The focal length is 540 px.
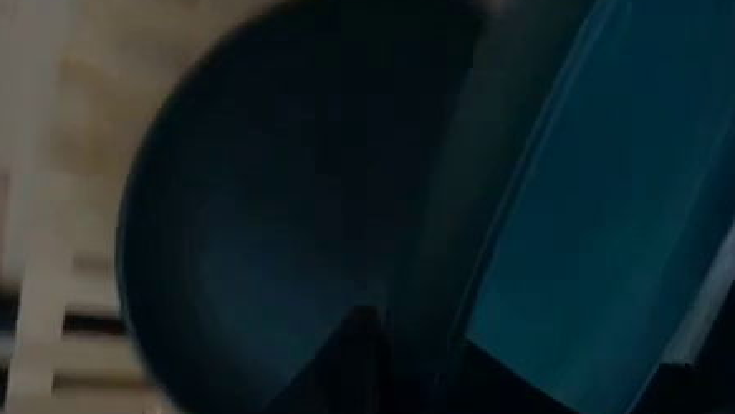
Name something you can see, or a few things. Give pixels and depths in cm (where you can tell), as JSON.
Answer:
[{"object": "darker plate", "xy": [283, 207], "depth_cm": 18.9}, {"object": "teal plate", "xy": [624, 151]}, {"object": "shelf", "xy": [43, 325], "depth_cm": 19.9}]

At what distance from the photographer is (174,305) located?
17.8 centimetres

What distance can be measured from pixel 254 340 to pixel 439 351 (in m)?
0.133

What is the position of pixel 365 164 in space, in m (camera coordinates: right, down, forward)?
(-0.001, -0.015, 0.196)

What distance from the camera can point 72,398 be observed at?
20.9cm

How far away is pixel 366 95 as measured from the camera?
191 mm

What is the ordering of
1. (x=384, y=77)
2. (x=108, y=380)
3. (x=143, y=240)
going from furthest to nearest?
(x=108, y=380), (x=384, y=77), (x=143, y=240)

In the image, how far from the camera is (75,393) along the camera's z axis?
8.24 inches

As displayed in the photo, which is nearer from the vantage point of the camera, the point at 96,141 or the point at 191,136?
the point at 191,136

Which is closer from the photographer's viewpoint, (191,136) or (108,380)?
(191,136)

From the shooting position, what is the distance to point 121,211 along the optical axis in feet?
0.551

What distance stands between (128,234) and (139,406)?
3.82 inches

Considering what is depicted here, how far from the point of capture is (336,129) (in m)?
0.191

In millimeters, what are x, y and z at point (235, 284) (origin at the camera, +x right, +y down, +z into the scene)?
(-46, 27, 186)

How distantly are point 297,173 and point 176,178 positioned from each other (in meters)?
0.041

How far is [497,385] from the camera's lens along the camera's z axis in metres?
0.070

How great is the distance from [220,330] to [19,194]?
227 mm

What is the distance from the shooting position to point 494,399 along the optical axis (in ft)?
0.217
